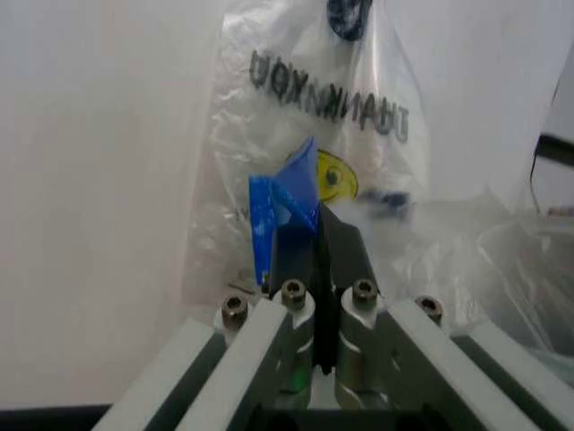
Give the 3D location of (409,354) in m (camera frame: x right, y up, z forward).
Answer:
(0.030, -0.025, 0.071)

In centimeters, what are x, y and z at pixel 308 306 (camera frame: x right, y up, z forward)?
(0.7, -2.1, 9.2)

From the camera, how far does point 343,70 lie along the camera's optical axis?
399mm

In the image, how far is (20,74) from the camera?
12.35 inches

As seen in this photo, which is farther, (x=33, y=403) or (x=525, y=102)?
(x=525, y=102)

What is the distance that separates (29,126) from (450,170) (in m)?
0.65

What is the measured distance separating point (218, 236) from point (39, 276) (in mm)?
226

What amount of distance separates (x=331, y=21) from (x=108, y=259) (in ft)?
1.24

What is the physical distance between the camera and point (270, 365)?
7.3cm

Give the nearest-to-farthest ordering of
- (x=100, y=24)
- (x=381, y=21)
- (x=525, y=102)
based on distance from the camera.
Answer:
(x=100, y=24) → (x=381, y=21) → (x=525, y=102)

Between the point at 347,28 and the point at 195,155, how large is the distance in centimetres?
23.8

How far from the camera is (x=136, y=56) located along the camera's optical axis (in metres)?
0.34

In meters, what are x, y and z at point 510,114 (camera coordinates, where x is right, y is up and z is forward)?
(0.446, 0.154, 0.575)

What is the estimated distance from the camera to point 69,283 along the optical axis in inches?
14.81

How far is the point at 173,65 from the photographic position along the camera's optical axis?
1.181 feet

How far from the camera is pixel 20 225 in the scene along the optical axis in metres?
0.34

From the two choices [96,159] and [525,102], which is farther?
[525,102]

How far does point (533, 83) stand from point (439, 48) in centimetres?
25.5

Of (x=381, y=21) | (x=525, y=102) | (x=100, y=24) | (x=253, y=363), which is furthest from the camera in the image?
(x=525, y=102)

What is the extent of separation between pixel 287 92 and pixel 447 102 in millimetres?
313

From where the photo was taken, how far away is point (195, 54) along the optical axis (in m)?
0.36

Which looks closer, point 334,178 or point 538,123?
point 334,178

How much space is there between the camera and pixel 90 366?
40.9 cm
